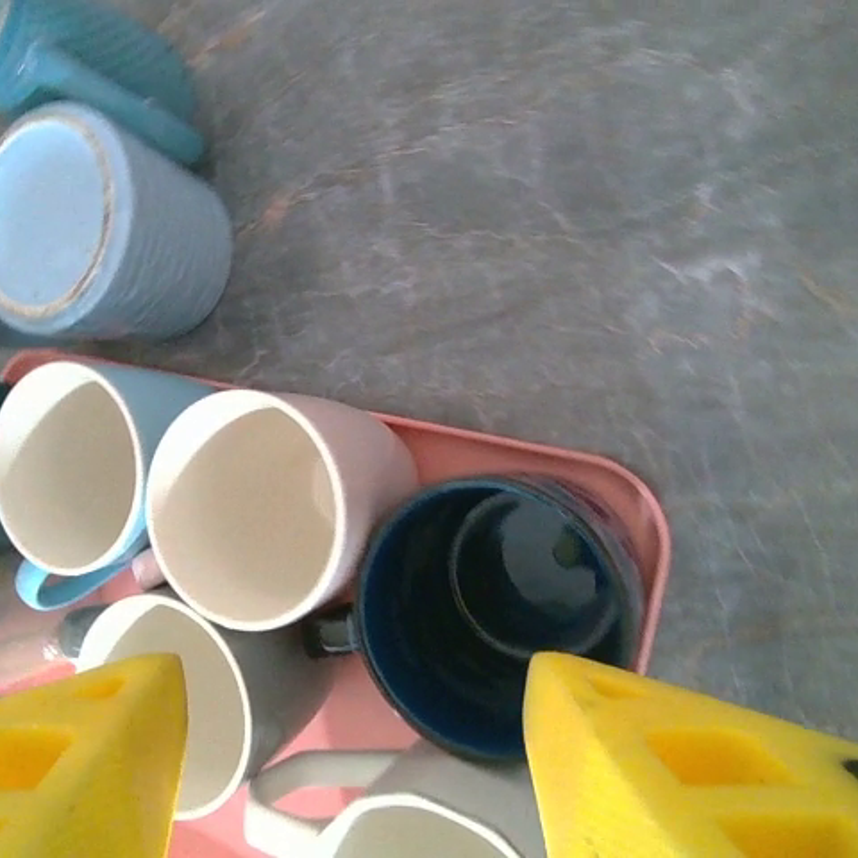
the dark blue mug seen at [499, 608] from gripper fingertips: 214mm.
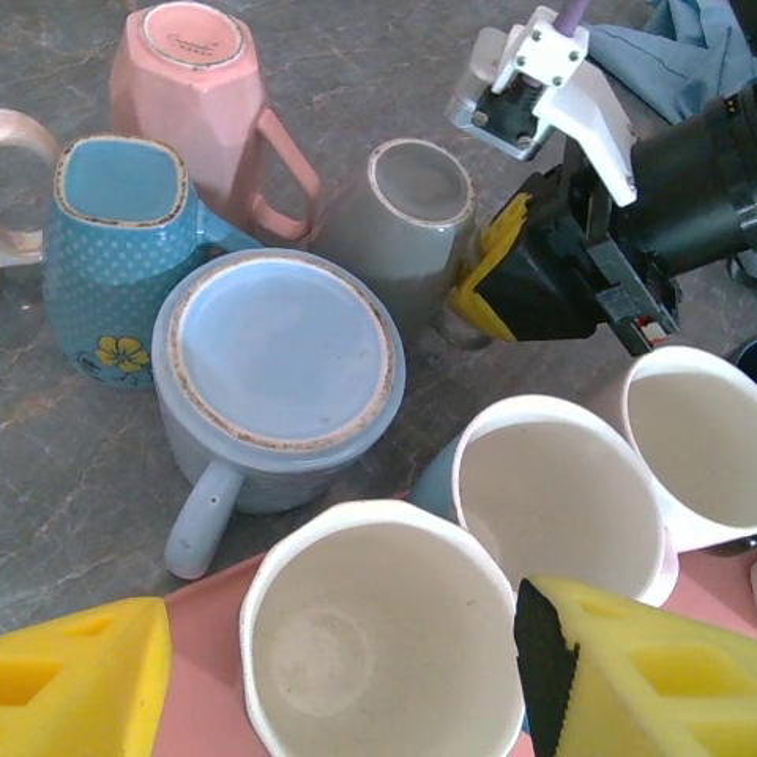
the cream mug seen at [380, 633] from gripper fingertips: 178mm.
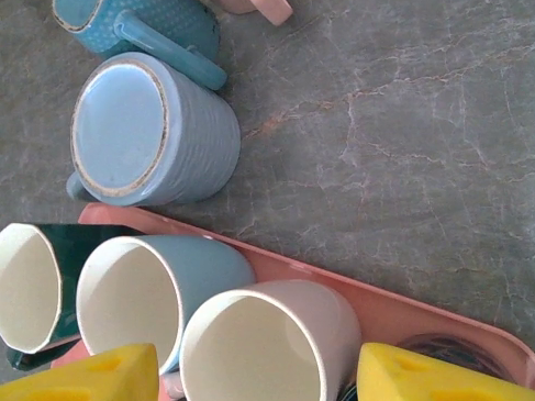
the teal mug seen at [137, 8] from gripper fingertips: 261mm.
